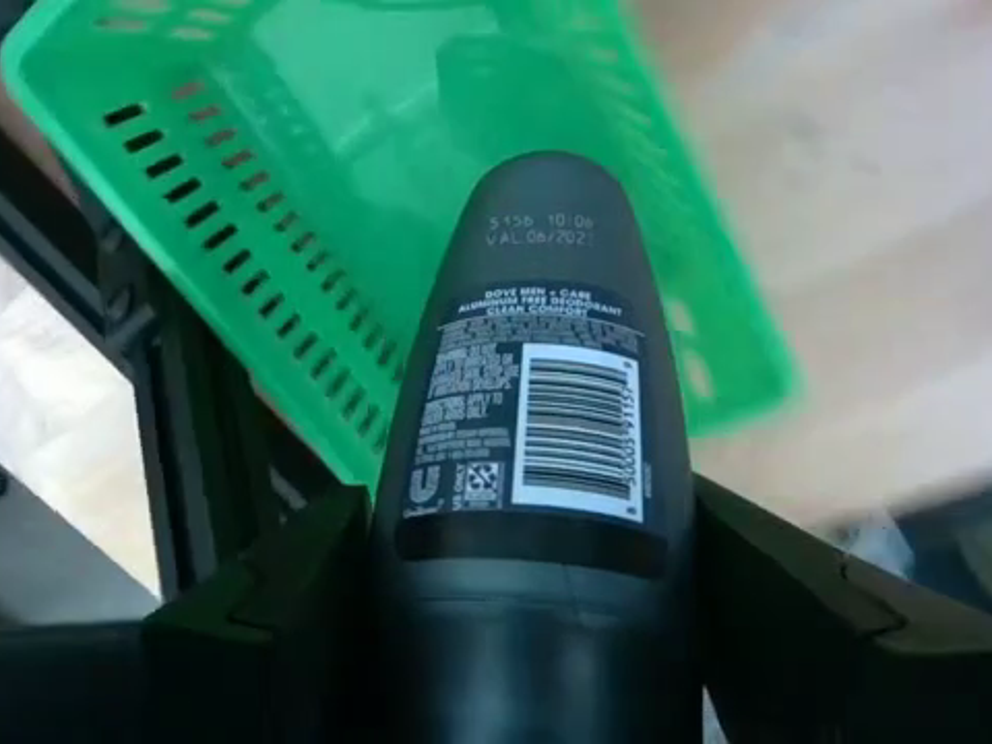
Let's figure out how wide the label at (528,445) is.
0.027 m

Need the closer of the green bin and the dark roll-on bottle to the camera.
The dark roll-on bottle

depth from camera for the label at (528,445)
0.077 m

